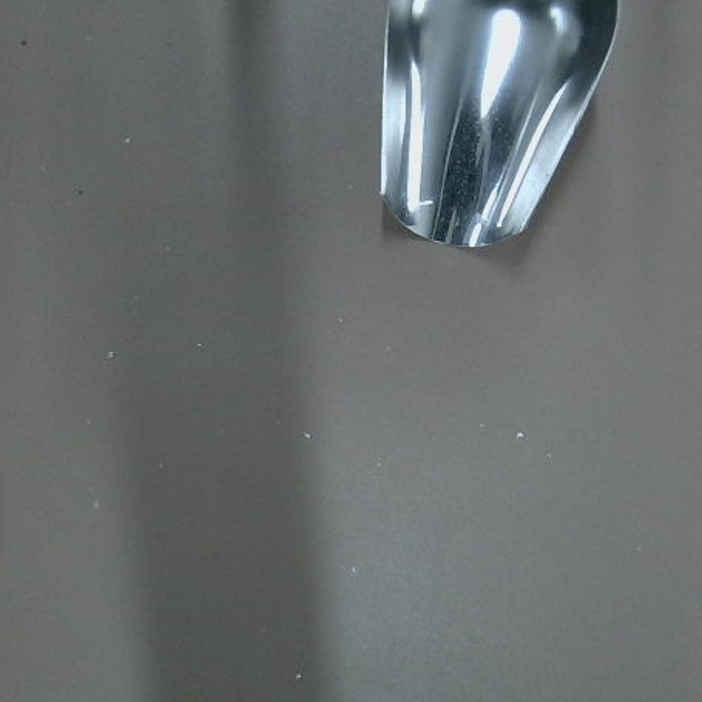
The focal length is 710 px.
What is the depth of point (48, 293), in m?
0.345
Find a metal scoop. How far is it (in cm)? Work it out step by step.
Position in the image: (497, 94)
Opposite edges: (381, 100), (588, 106)
Size in pixels = √((588 − 381)² + (106 − 100)²) = 207 px
True size ≈ 9.2 cm
Depth = focal length × true size ÷ size in pixels = 710 × 9.2 ÷ 207 = 31.6 cm
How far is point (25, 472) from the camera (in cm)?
34.7
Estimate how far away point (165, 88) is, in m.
0.341
